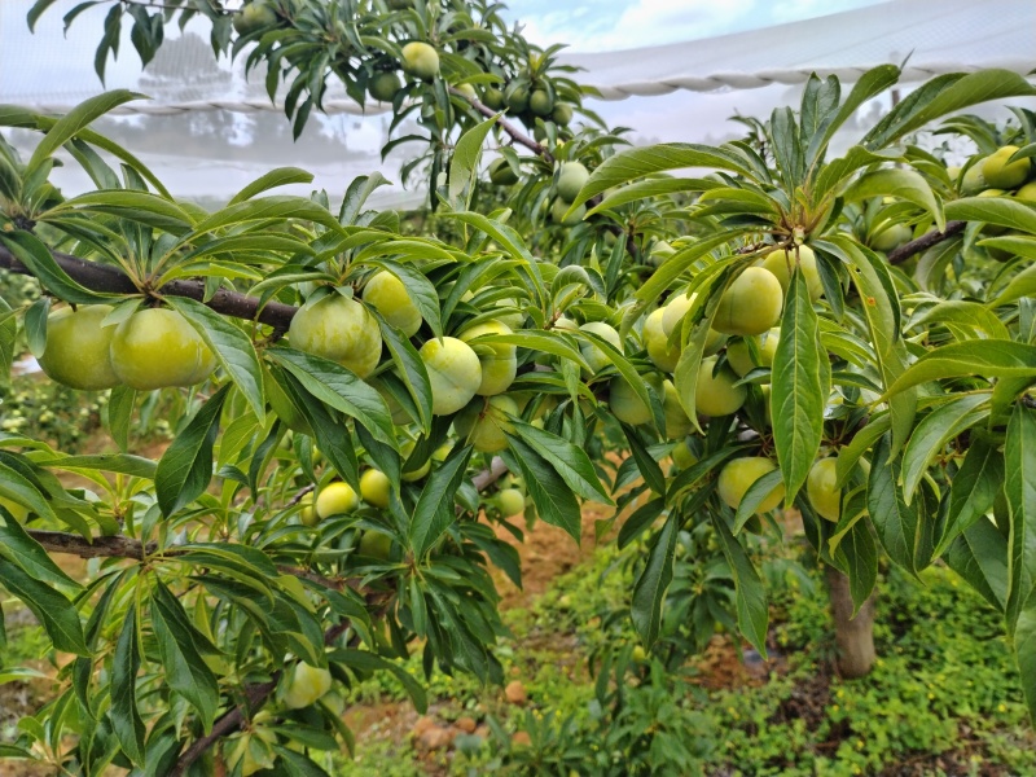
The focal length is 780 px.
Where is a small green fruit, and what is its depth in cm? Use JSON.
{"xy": [79, 349], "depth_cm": 39.0}
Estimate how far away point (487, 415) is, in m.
0.487
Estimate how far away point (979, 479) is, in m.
0.373
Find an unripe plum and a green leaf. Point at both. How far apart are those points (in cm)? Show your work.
Unripe plum: pixel (159, 351), depth ≈ 38.6 cm
Green leaf: pixel (799, 389), depth ≈ 36.2 cm
Gap in the image plane ≈ 30.9 cm
Depth gap = 38.6 − 36.2 = 2.4 cm
Straight-line distance = √(gap in the image plane² + depth gap²) = √(30.9² + 2.4²) = 31.0 cm
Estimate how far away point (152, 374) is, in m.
0.387
